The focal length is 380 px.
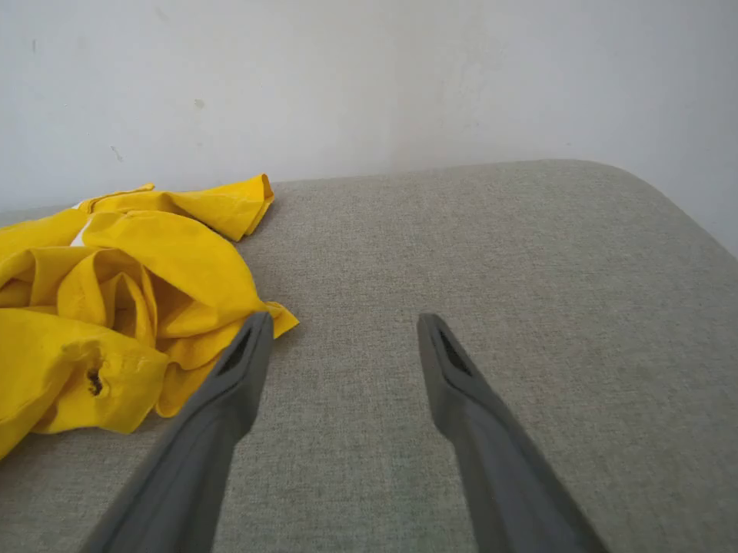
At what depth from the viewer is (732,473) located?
0.525ft

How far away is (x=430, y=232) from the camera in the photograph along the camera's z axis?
283 mm

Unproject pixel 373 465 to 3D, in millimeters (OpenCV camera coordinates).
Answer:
(1, 80, 161)

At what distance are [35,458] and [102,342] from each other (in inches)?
2.66

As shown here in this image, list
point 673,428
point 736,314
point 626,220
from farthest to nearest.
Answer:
point 626,220
point 736,314
point 673,428

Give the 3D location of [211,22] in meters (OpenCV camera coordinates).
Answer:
(-0.156, -0.251, 0.359)

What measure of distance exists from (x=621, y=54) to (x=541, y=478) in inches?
19.21

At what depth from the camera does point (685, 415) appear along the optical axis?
0.587ft

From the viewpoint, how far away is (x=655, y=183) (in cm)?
51.4

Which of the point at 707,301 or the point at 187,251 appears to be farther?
the point at 707,301

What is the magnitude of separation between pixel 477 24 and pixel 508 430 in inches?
16.42

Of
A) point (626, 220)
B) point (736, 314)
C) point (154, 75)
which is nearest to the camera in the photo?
point (736, 314)

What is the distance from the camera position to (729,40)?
0.394m

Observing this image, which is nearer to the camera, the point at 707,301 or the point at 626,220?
the point at 707,301

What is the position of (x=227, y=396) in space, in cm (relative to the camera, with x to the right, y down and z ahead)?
(-3.0, 2.5, 7.8)

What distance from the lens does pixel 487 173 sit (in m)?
0.358

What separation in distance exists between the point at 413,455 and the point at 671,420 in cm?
12.0

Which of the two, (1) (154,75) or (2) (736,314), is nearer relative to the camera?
(2) (736,314)

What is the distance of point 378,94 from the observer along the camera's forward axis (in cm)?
41.7

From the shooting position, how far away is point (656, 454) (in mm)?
165

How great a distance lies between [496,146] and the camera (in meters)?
0.468

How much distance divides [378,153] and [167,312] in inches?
13.54

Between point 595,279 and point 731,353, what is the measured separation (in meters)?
0.075
